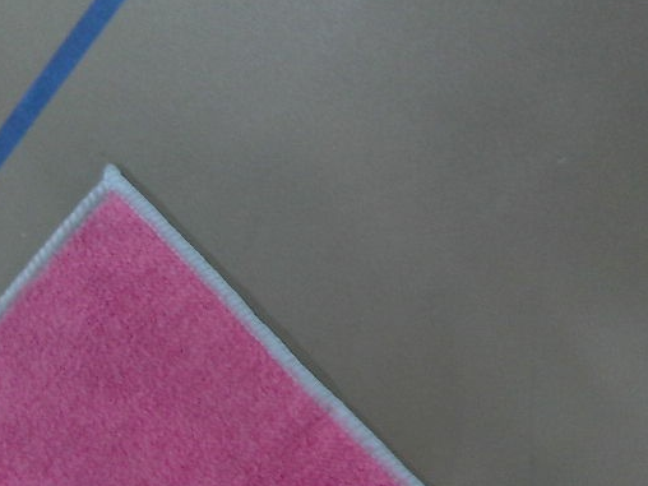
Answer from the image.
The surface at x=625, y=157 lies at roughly 7.5 inches from the camera.
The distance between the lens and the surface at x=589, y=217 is 7.6 inches.
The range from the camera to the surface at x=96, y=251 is 9.1 inches.
